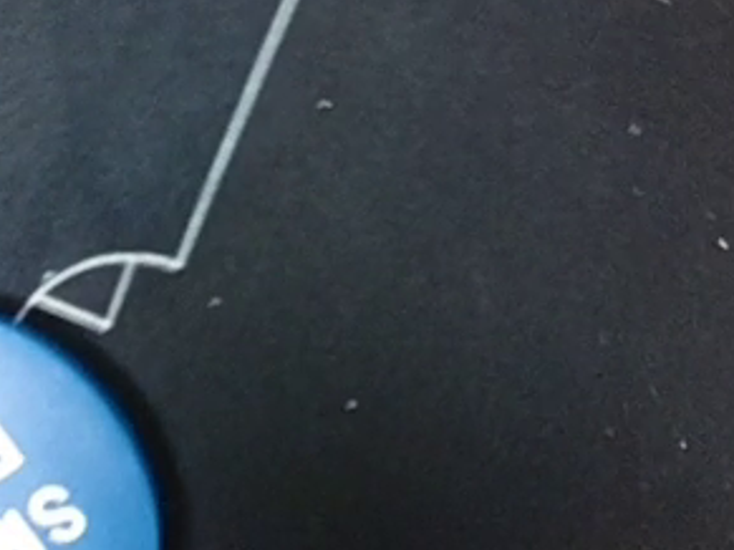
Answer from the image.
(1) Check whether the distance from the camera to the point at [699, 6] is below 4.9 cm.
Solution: no
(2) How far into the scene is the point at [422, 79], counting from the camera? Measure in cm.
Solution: 8 cm
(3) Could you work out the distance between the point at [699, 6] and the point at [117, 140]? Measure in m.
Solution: 0.06 m
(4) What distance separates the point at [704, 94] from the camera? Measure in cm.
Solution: 9 cm
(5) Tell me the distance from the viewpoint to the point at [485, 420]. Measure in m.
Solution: 0.09 m
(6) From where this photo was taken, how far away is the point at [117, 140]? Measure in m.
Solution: 0.08 m
